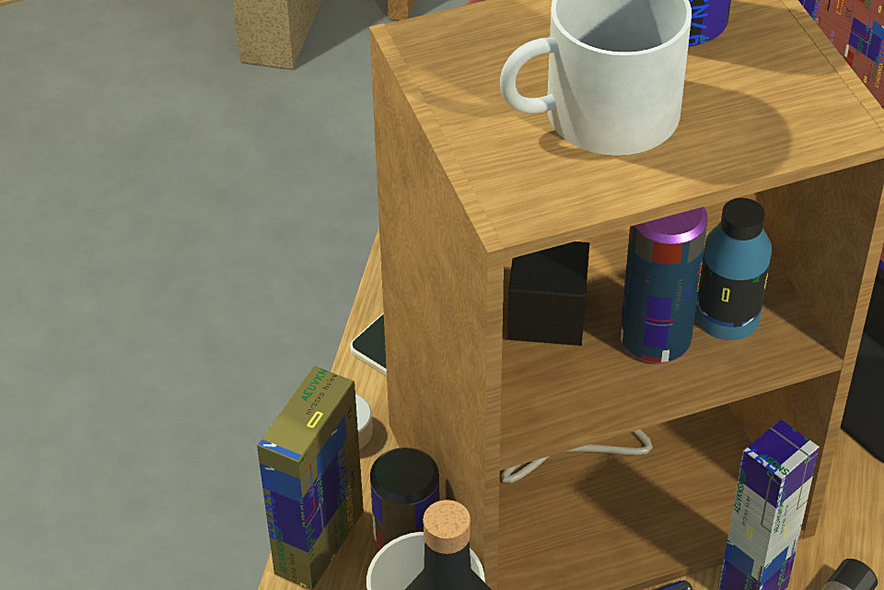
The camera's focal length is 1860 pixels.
Q: distance between the can at pixel (662, 285) and the bottle at pixel (734, 272)?
(A) 0.06 meters
(B) 0.09 meters
-> (A)
how far away is the spot at pixel (674, 484) from the camera in this shot
(A) 2.35 meters
(B) 3.53 meters
(C) 1.04 meters
(D) 1.56 meters
-> (D)
Is the spot at pixel (773, 480) out past 0.6 meters from the camera?
(A) No
(B) Yes
-> (B)
how far the spot at pixel (674, 484) from the box at pixel (311, 477)
(A) 0.33 meters
(B) 2.44 meters
(C) 1.25 meters
(D) 0.64 meters
-> (A)
Tell me the distance from the viewpoint to the bottle at pixel (734, 272).
(A) 0.86 meters
(B) 1.33 meters
-> (B)
Estimate depth: the box at pixel (311, 477).
(A) 13.90 meters
(B) 6.49 meters
(C) 3.04 meters
(D) 1.42 meters
-> (D)
